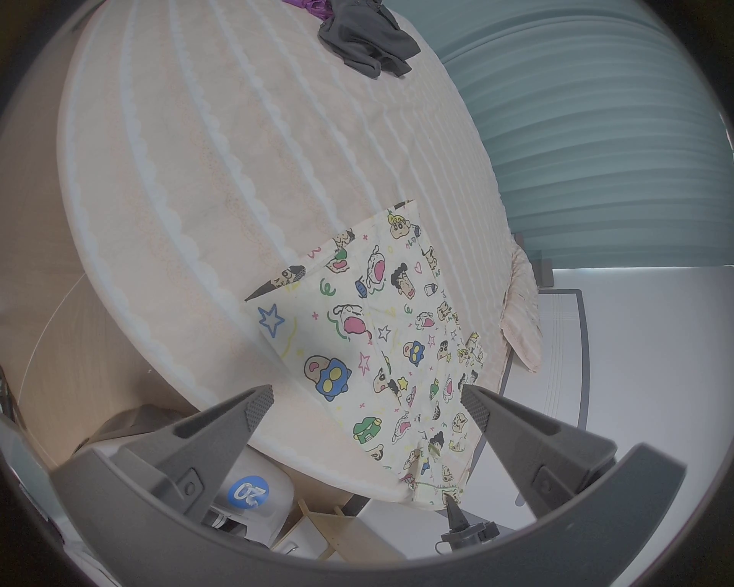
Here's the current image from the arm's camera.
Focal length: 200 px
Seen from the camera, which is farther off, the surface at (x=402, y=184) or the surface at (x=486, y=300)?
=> The surface at (x=486, y=300)
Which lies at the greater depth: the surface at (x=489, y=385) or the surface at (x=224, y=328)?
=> The surface at (x=489, y=385)
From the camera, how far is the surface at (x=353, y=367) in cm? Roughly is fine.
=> About 21 cm
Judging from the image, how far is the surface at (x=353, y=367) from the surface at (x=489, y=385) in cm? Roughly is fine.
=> About 74 cm
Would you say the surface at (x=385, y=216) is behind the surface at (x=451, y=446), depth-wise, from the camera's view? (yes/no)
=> No
